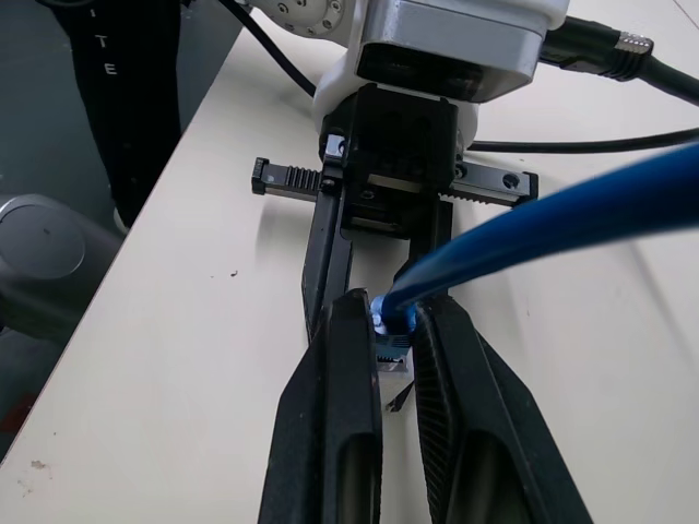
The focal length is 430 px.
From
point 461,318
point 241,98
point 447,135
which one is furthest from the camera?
point 241,98

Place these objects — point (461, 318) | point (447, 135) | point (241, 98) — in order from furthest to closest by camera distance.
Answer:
point (241, 98) > point (447, 135) > point (461, 318)

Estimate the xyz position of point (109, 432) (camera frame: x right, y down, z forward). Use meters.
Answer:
(-0.072, 0.053, 0.132)

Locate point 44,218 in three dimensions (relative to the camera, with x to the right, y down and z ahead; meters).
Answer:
(-0.205, -0.029, 0.292)

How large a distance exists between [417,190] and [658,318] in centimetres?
13.2

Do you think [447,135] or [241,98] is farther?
[241,98]

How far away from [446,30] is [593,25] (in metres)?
0.06

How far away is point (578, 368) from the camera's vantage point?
16.8cm

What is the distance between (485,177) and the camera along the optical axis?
0.490 ft

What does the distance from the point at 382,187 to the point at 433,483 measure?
95 millimetres

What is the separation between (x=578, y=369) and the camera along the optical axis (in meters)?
0.17

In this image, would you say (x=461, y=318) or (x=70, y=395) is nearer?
(x=461, y=318)

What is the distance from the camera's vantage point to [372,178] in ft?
0.45

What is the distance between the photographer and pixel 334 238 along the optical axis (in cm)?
13.4

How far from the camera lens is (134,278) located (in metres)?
0.16

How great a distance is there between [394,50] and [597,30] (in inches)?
2.59

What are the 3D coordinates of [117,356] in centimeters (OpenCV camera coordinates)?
(-7.7, 3.2, 14.5)

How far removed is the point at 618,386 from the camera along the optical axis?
0.17 meters

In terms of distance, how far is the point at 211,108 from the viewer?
0.22 metres

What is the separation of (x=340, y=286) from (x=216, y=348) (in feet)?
0.17

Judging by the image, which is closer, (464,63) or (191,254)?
(464,63)

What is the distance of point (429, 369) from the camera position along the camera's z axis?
72mm
